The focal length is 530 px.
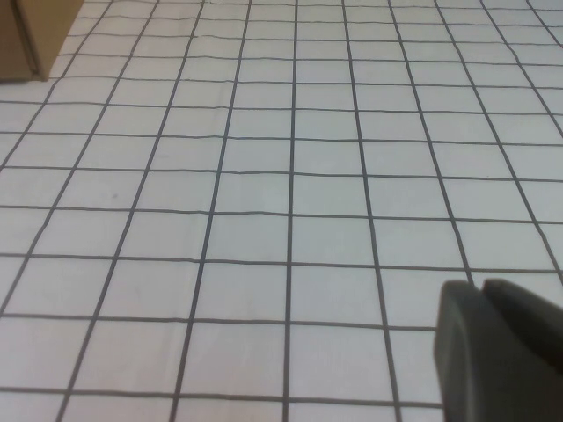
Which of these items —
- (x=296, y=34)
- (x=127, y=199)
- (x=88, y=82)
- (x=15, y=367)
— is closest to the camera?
(x=15, y=367)

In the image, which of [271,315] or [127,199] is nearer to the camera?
[271,315]

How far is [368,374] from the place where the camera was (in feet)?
0.79

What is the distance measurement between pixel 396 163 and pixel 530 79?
166 mm

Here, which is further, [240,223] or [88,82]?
[88,82]

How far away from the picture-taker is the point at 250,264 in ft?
0.95

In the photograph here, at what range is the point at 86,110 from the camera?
40.4 cm

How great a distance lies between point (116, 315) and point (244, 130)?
0.566 feet

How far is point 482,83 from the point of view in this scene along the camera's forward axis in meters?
0.43

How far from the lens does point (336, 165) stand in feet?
1.16

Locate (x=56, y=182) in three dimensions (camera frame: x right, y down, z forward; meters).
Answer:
(-0.139, -0.022, 0.341)

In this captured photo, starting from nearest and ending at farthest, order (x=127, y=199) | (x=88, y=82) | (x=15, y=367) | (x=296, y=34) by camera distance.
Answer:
(x=15, y=367)
(x=127, y=199)
(x=88, y=82)
(x=296, y=34)

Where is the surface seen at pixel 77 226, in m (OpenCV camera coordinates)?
(-0.115, 0.006, 0.312)

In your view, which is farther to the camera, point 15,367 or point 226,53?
point 226,53

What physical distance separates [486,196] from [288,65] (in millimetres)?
208

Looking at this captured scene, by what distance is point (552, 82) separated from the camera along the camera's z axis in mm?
430

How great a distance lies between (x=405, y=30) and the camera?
50.3 centimetres

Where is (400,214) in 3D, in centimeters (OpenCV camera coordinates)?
(7.5, -0.1, 31.8)

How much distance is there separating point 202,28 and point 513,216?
335 mm

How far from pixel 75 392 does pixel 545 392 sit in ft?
0.75

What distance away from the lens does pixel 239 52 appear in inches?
18.60

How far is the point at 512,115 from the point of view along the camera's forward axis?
395 millimetres

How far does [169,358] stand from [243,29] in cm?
35.5
